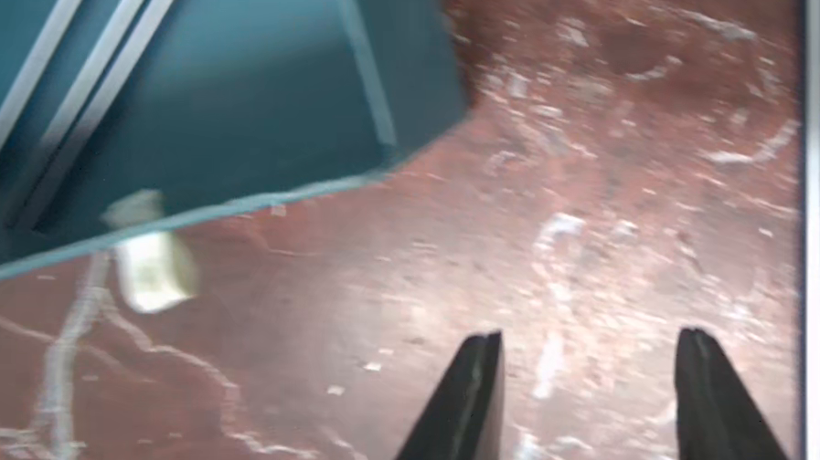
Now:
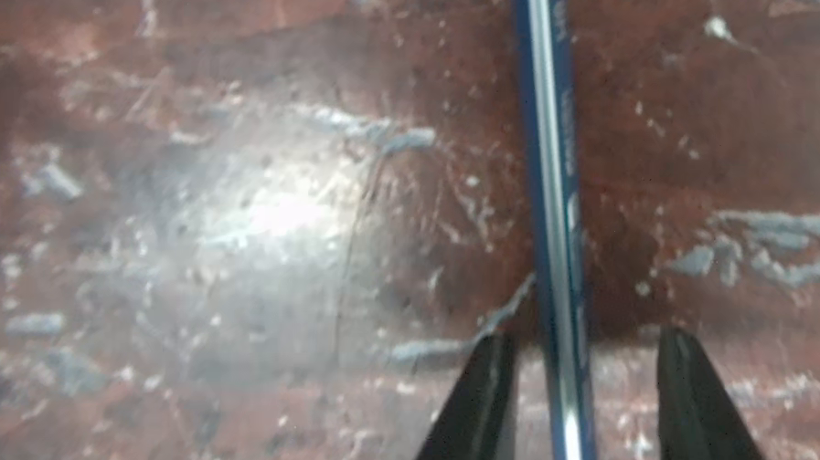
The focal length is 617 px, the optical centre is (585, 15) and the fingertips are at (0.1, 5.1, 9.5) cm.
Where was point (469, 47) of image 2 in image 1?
out of view
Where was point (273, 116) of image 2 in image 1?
[676, 15]
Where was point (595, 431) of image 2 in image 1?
out of view
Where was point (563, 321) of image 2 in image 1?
[813, 148]
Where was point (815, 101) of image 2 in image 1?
out of view
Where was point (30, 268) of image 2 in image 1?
[551, 81]
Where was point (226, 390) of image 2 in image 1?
[624, 166]
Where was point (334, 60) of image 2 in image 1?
out of view
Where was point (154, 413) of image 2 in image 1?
[587, 174]
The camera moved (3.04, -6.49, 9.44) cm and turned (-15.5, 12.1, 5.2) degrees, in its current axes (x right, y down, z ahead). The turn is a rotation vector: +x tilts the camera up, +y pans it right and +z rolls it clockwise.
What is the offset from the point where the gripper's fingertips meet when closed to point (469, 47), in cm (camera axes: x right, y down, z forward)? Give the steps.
In image 1: out of view, so can't triangulate
Estimated depth ≈ 8.8 cm
Right of the camera = (x − centre x) × depth / focal length = (469 − 585) × 8.8 / 617 = -1.7 cm
Down from the camera = (y − centre y) × depth / focal length = (47 − 15) × 8.8 / 617 = 0.5 cm
Offset = (right, down, depth) − fingertips = (-1.7, 0.5, 8.8) − (0.1, 5.1, 9.5) = (-1.8, -4.6, -0.7) cm
Would closing now pinch that exact spot? no
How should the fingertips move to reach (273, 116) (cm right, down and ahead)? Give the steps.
In image 1: (676, 15)
Lens distortion: small
With the camera's turn undone = (676, 15) rotated by (15.5, -12.1, -5.2) degrees = (537, -158)
Disparity in y = -158 − 116 = -274 px
Pixels from centre = -158 − 15 = -173 px
Depth = (focal length × move down − pixels from centre × move ahead) / disparity = (617 × (-6.49) − (-173) × 9.44) / (-274) = (-4004.33 − (-1633.12)) / (-274) = -2371.21 / (-274) = 8.7 cm
Right of the camera = (x − centre x) × depth / focal length = (273 − 585) × 8.7 / 617 = -4.4 cm
Down from the camera = (y − centre y) × depth / focal length = (116 − 15) × 8.7 / 617 = 1.4 cm
Offset = (right, down, depth) − fingertips = (-4.4, 1.4, 8.7) − (0.1, 5.1, 9.5) = (-4.5, -3.7, -0.8) cm
Would closing now pinch that exact spot? no
